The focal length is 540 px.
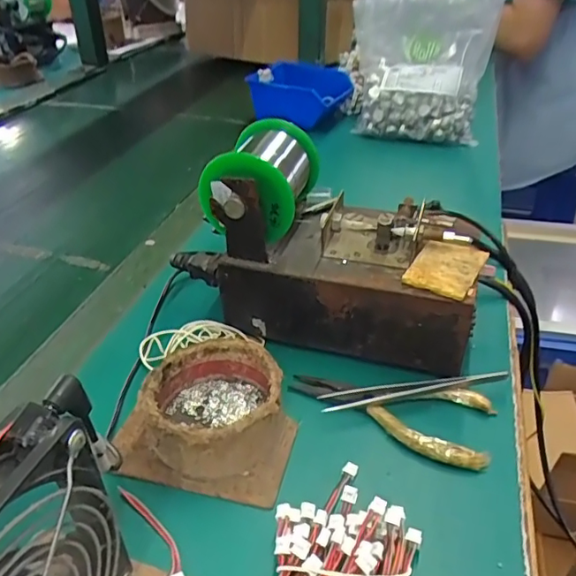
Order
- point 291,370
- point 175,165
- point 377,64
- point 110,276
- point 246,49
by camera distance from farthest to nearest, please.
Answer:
point 246,49 > point 377,64 > point 175,165 > point 110,276 > point 291,370

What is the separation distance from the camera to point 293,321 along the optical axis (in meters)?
0.392

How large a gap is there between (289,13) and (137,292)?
626 millimetres

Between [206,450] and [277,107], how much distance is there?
60.4cm

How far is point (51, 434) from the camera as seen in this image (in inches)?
7.59

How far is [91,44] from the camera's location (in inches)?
41.26

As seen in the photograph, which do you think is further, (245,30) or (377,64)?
(245,30)

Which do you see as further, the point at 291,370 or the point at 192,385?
the point at 291,370

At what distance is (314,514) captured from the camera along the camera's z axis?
282 millimetres

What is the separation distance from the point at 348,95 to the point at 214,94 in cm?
44.6

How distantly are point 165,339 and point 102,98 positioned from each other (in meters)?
0.838

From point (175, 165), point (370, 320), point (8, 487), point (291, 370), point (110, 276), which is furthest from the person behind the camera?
point (175, 165)

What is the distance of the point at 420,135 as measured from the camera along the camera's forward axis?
0.725 metres

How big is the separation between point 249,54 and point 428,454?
891 mm

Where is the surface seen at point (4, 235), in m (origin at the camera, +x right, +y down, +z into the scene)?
(-0.298, -0.055, 0.564)

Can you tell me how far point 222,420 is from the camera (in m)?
0.344

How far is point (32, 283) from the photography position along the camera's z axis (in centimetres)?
48.9

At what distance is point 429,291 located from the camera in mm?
345

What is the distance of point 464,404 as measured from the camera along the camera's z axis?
0.357 metres

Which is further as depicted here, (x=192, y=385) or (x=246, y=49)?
(x=246, y=49)

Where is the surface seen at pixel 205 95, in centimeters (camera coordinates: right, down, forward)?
(-18.2, -42.2, 117.8)

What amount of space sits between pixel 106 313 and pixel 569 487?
643 millimetres

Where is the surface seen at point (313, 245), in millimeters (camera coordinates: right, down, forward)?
(19, -32, 403)
